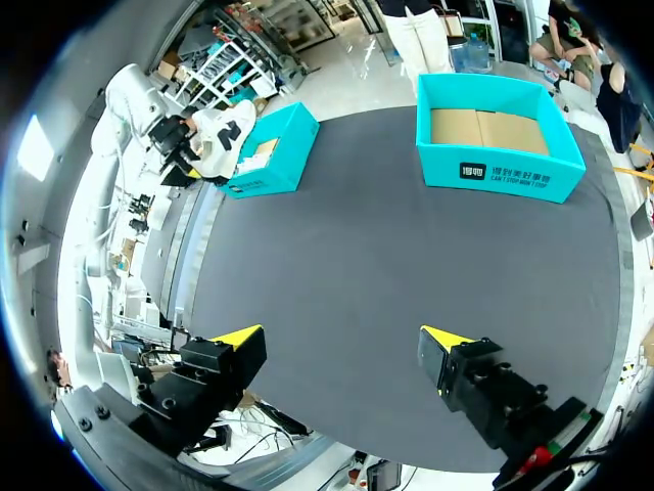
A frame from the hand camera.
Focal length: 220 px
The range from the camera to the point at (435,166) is 0.39 m.
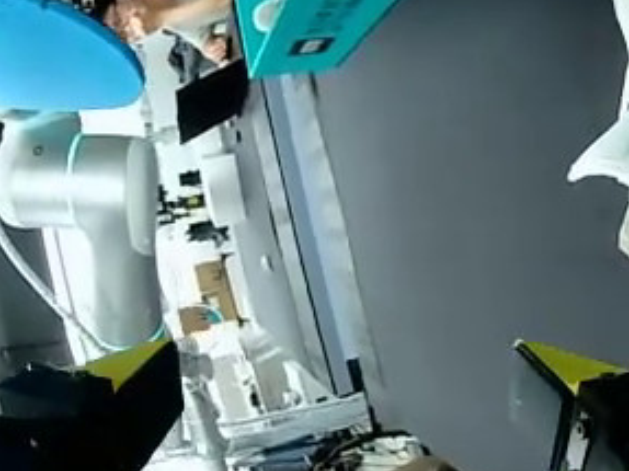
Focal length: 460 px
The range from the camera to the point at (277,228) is 1.44 m.
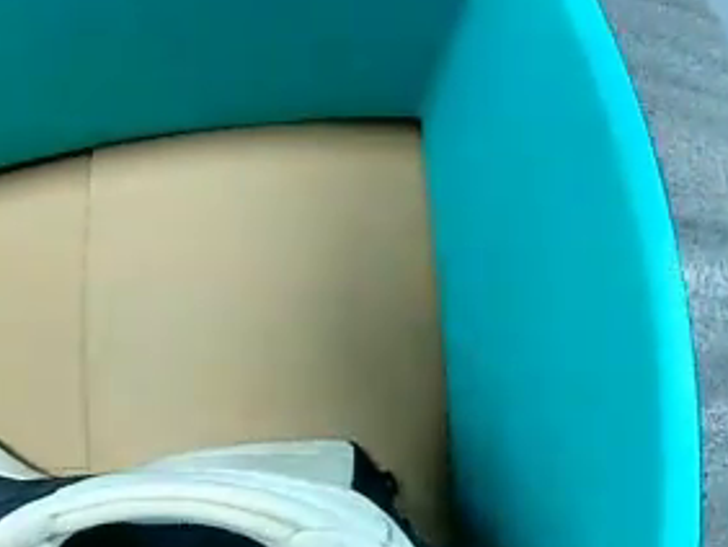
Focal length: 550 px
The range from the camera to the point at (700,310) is 0.24 m.
